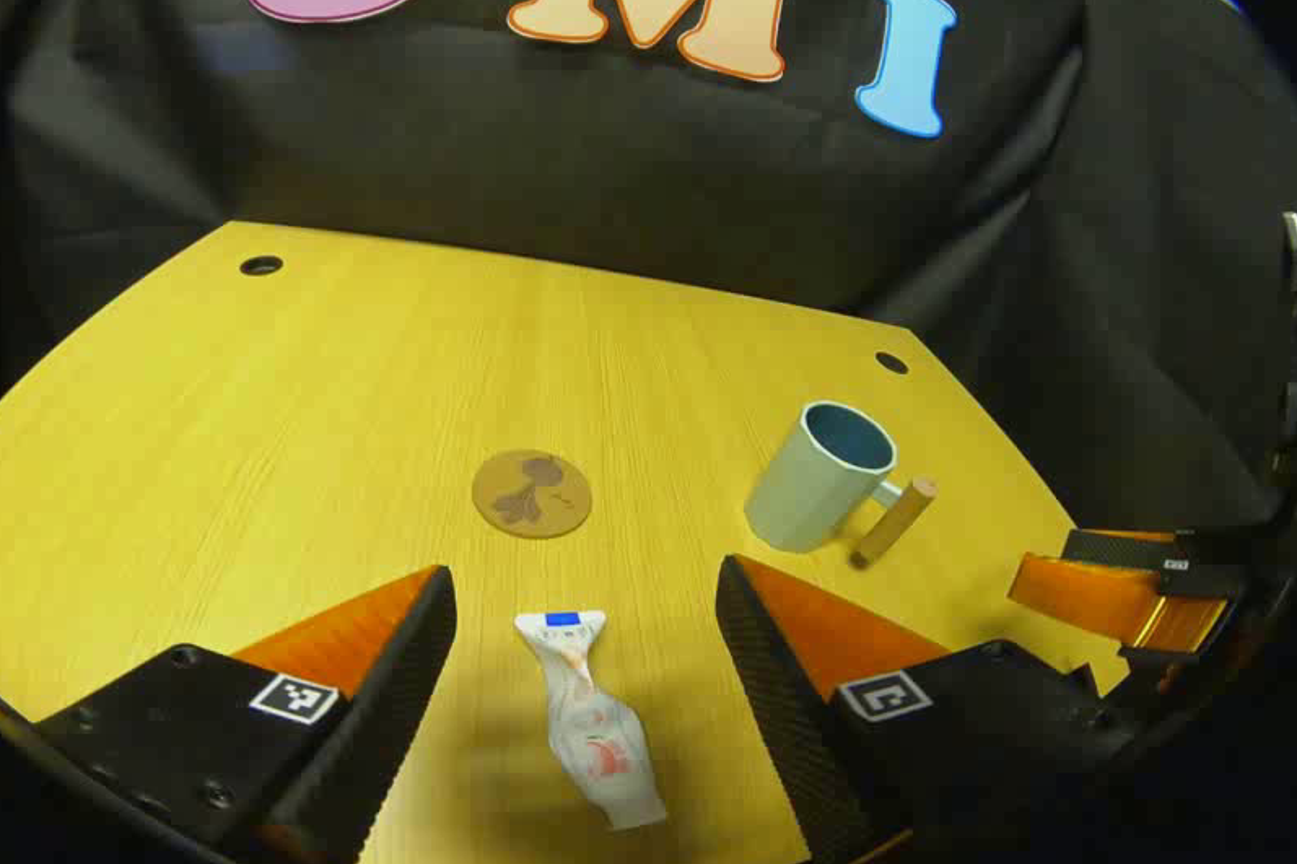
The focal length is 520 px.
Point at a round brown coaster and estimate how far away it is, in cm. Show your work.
Location: (529, 493)
Endpoints: (472, 494), (591, 494)
Size in pixels = 591 - 472 = 119 px
Real size ≈ 7.9 cm
Depth = focal length × real size / size in pixels = 520 × 7.9 / 119 = 34.5 cm
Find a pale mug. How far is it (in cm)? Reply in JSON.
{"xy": [824, 475], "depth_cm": 27.8}
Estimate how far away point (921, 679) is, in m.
0.063
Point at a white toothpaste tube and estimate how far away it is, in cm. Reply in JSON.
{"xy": [588, 718], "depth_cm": 18.5}
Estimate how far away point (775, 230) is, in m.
0.677
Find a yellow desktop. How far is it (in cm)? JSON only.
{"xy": [230, 441], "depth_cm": 30.3}
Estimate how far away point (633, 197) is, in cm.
63.8
